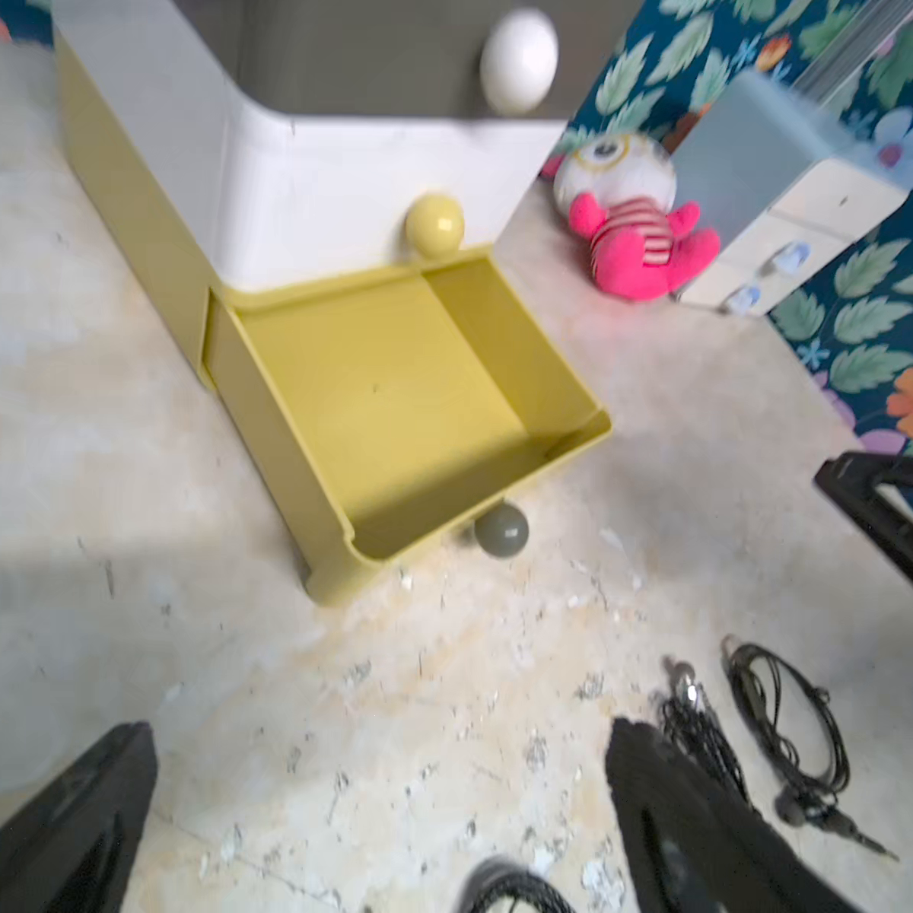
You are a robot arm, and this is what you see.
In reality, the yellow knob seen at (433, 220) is 27mm wide.
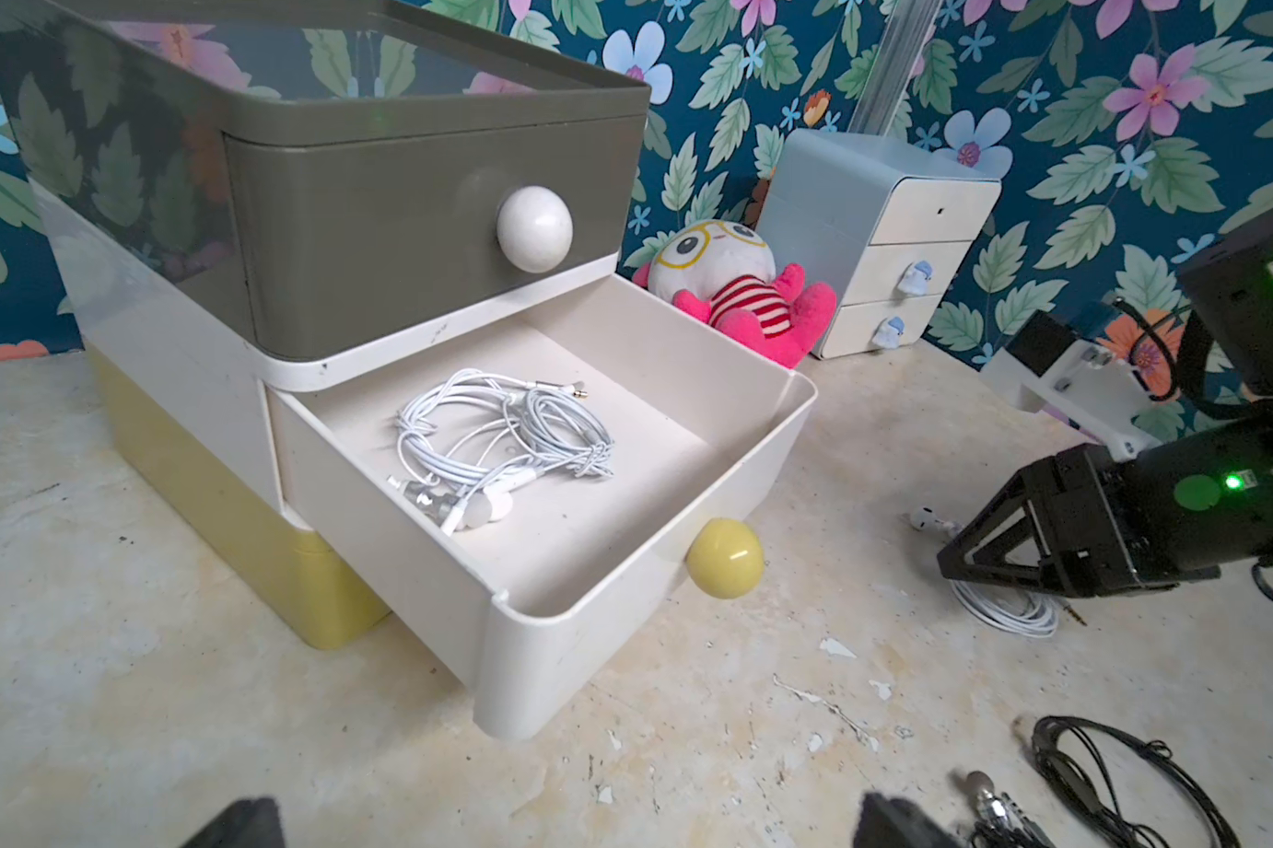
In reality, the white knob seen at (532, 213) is 28mm wide.
